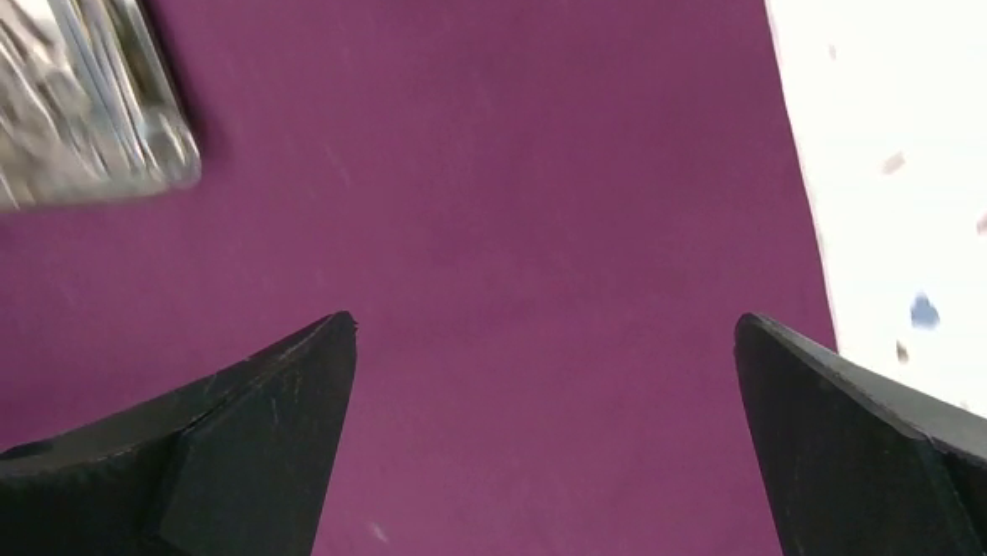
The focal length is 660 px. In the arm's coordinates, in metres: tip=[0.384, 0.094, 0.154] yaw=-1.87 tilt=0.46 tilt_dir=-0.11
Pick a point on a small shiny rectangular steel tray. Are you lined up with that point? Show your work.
Small shiny rectangular steel tray: at (94, 130)
Spot straight below the gripper: (579, 154)
Offset right in the image ≈ -0.211 m
Offset up in the image ≈ 0.009 m
Image right, in the arm's axes = (cos(yaw), sin(yaw)) = (cos(-1.87), sin(-1.87)) = (-0.295, -0.956)
Image up, in the arm's axes = (-sin(yaw), cos(yaw)) = (0.956, -0.295)
Move = offset right × image right + offset up × image up = -0.211 × (-0.295, -0.956) + 0.009 × (0.956, -0.295) = (0.071, 0.199) m
New position = tip + move = (0.384, 0.094) + (0.071, 0.199) = (0.455, 0.293) m
Length of the move = √(0.071² + 0.199²) = 0.211 m
Lined up (within 0.02 m)? 0.211 ≥ 0.02, so no
